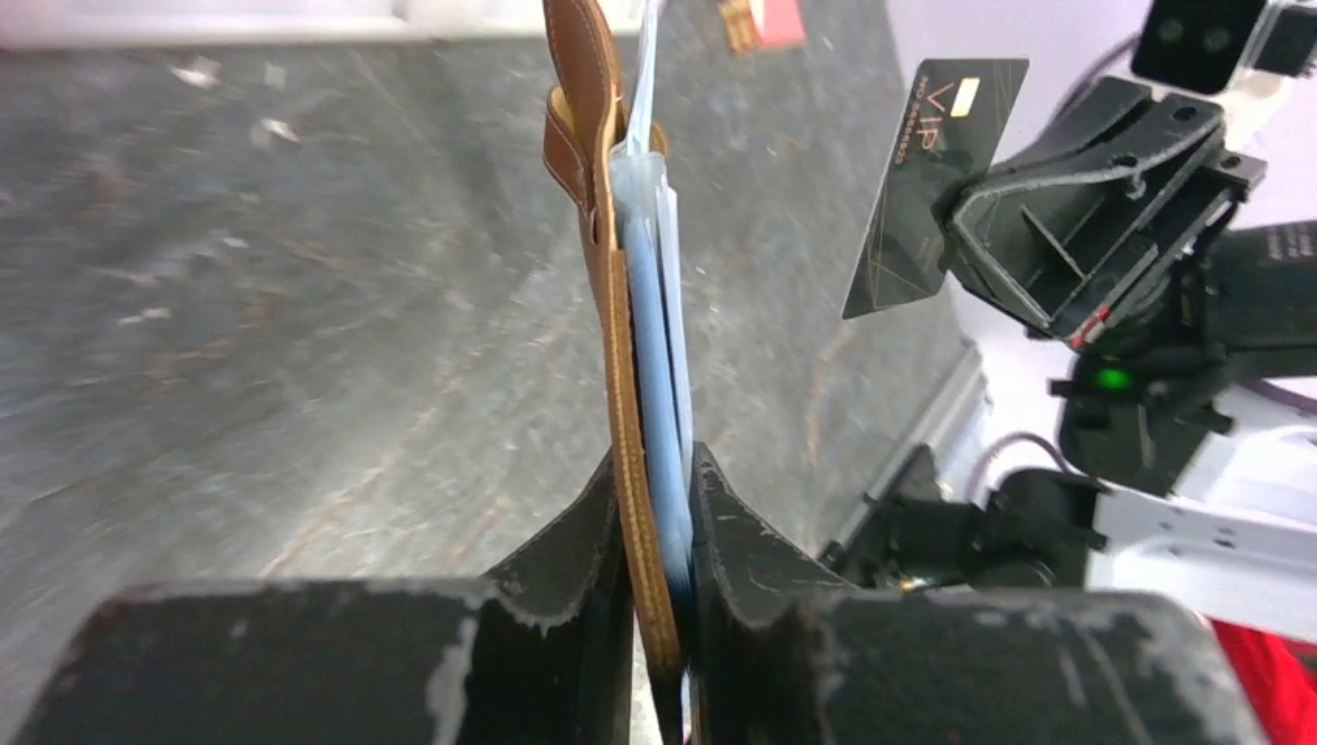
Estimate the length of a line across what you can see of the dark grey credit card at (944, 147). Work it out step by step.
Actual size ≈ 8.3 cm
Endpoints: (889, 307), (976, 59)
Size in the image = √((976 − 889)² + (307 − 59)²) = 263 px
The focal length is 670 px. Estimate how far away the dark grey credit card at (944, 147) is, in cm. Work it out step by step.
Distance = focal length × actual size / size in the image = 670 × 8.3 / 263 = 21.1 cm
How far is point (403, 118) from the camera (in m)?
0.254
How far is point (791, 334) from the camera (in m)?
0.456
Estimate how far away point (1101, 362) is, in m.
0.361
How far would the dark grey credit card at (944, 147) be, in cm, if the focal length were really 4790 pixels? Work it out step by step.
Distance = focal length × actual size / size in the image = 4790 × 8.3 / 263 = 151.2 cm
